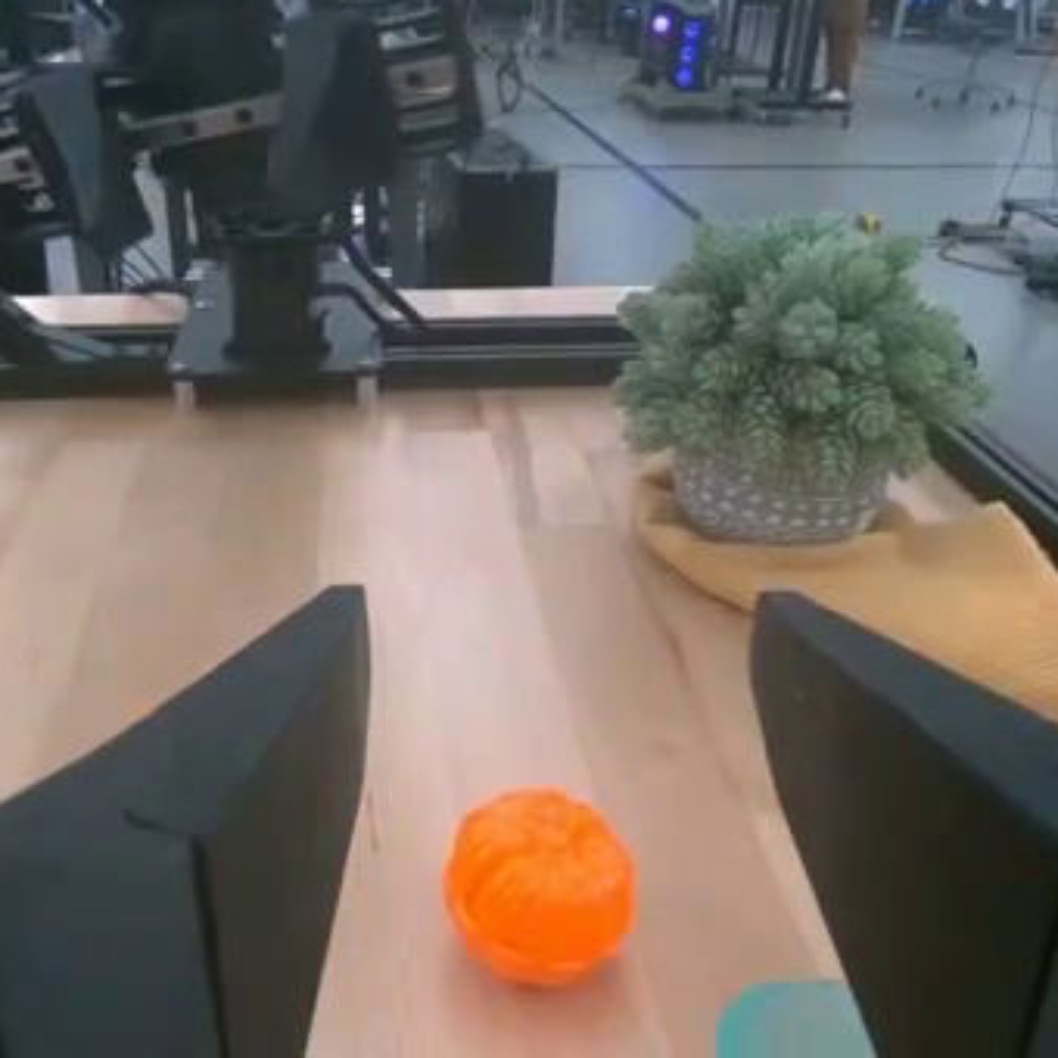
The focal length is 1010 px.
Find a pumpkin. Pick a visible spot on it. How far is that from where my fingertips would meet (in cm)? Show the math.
Where the fingertips would meet: at (562, 659), depth ≈ 10.9 cm
Pumpkin: at (539, 866), depth ≈ 26.7 cm
Forward = object depth - fingertip depth = 26.7 - 10.9 = 15.8 cm
Right of the fingertips ≈ 1.0 cm
Down from the fingertips ≈ 8.2 cm
Straight-line distance = sqrt(forward^2 + right^2 + down^2) = sqrt(15.8^2 + 1.0^2 + 8.2^2) = 17.8 cm
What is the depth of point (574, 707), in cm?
37.4
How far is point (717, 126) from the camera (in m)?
5.20
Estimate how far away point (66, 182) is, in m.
0.36
